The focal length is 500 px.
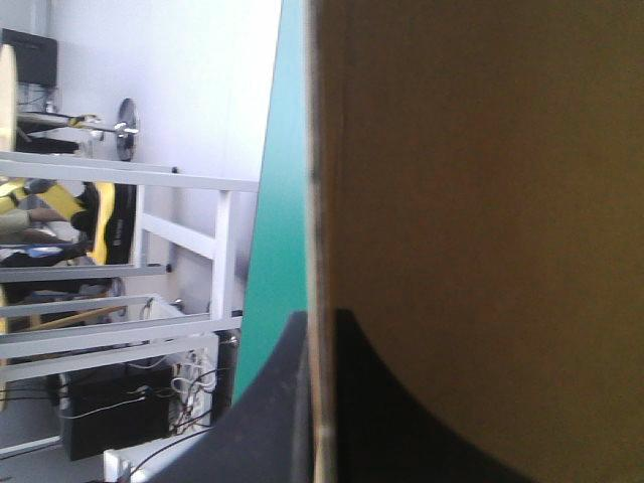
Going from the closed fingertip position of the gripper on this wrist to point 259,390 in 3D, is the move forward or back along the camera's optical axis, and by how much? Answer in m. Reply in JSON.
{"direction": "back", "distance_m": 0.038}

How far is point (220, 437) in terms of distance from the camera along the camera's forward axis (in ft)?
0.23

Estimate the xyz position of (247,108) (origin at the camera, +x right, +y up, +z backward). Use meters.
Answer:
(-0.315, 0.483, -2.212)

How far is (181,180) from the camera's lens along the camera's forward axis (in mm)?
1862

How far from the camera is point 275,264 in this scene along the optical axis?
1.856 ft

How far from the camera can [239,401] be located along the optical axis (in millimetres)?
80

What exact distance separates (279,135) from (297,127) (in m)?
0.04

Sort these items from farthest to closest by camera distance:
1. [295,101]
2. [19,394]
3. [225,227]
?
1. [19,394]
2. [225,227]
3. [295,101]

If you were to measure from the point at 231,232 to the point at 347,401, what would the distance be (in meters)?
2.03

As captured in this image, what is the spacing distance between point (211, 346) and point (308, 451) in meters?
2.40

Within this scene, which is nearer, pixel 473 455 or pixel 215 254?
pixel 473 455

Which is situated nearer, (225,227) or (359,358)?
(359,358)

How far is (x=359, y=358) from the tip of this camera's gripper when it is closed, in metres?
0.03

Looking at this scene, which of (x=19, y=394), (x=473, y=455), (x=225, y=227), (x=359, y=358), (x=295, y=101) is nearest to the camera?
(x=473, y=455)

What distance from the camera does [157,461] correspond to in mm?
1663

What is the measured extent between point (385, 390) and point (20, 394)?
12.573ft

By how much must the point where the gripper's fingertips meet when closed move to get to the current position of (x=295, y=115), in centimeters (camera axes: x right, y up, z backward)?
(-2.6, 14.2, -41.9)

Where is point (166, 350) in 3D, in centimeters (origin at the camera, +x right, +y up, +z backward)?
(-65.9, -58.4, -217.9)

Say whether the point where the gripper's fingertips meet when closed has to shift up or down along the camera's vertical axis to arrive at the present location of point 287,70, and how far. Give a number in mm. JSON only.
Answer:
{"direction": "up", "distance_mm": 193}

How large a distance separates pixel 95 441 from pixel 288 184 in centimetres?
273.6

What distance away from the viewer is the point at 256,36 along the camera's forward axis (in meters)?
2.16

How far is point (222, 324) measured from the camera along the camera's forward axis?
2.17 metres

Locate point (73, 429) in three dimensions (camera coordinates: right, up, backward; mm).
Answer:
(-1284, -1119, -2647)

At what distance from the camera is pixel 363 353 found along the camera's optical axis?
0.09 metres

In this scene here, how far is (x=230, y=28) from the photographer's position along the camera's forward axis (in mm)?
2341

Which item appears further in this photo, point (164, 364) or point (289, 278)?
point (164, 364)

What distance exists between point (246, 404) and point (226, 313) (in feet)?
7.07
